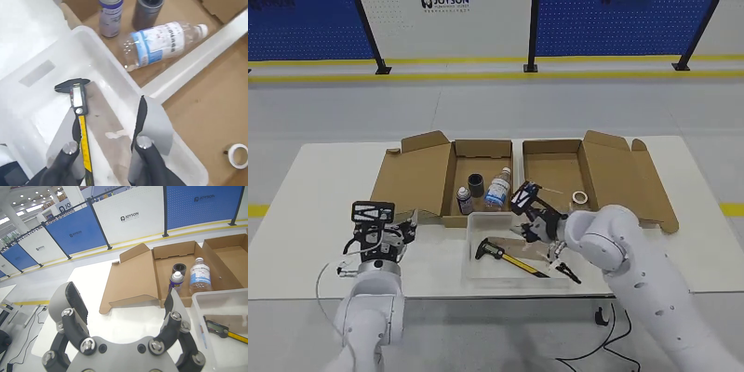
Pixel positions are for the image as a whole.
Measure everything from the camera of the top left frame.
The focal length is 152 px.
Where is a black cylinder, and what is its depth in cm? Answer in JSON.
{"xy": [148, 5], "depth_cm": 26.6}
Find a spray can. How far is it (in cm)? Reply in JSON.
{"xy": [110, 5], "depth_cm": 24.2}
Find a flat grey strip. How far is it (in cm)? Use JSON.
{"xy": [108, 138], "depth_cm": 29.9}
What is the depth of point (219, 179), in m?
0.292
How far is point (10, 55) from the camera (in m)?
0.321
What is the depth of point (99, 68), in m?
0.312
